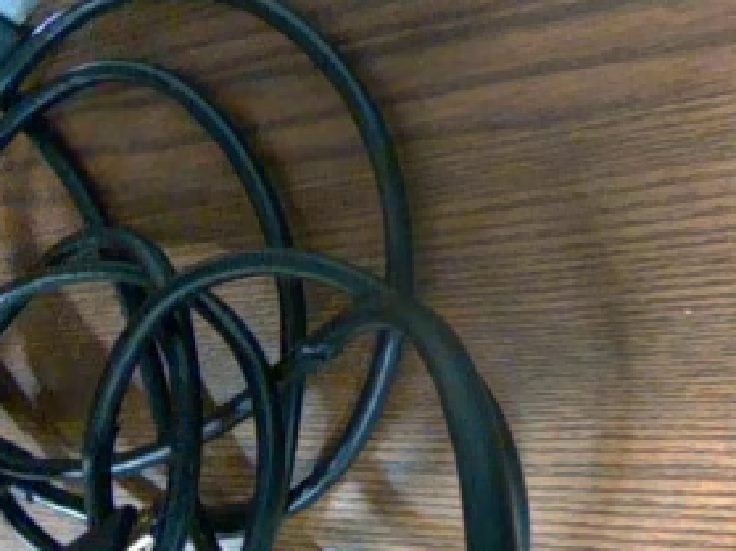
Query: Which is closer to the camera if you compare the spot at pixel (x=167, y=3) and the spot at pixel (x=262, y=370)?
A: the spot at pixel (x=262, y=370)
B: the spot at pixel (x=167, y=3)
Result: A
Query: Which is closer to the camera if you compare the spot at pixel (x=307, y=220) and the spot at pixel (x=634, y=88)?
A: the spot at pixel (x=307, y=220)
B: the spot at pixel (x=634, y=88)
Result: B
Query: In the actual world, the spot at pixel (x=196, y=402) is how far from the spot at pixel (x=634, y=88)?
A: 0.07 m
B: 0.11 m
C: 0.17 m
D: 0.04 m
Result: B
